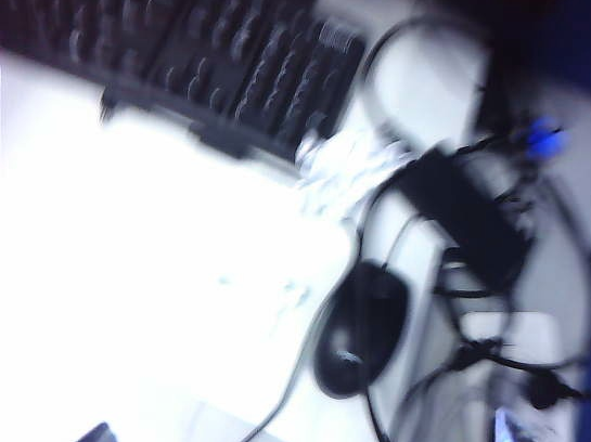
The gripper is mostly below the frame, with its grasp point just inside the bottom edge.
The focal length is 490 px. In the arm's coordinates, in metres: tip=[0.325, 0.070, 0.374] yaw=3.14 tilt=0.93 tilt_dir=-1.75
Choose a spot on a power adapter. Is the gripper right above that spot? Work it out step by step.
Power adapter: pixel (465, 210)
Spot straight below the gripper: (251, 422)
Error right in the image ≈ 0.169 m
Error up in the image ≈ 0.179 m
Image right, in the arm's axes = (cos(yaw), sin(yaw)) = (cos(3.14), sin(3.14)) = (-1.000, 0.002)
Image up, in the arm's axes = (-sin(yaw), cos(yaw)) = (-0.002, -1.000)
Move = error right · image right + error up · image up = 0.169 · (-1.000, 0.002) + 0.179 · (-0.002, -1.000) = (-0.169, -0.179) m
New position = tip + move = (0.325, 0.070) + (-0.169, -0.179) = (0.156, -0.109) m
Length of the move = √((-0.169)² + (-0.179)²) = 0.246 m
Lined up (within 0.02 m)? 0.246 ≥ 0.02, so no
